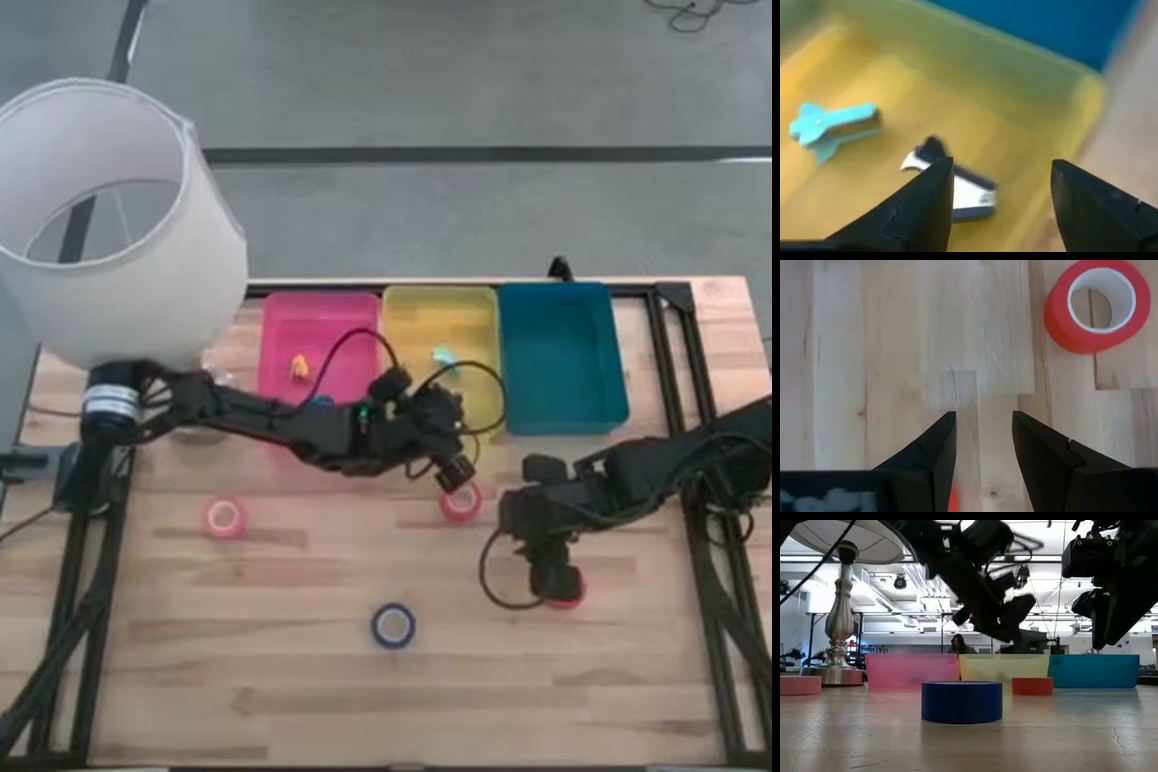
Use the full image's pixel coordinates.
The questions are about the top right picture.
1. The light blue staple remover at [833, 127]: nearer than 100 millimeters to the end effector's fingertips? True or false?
False.
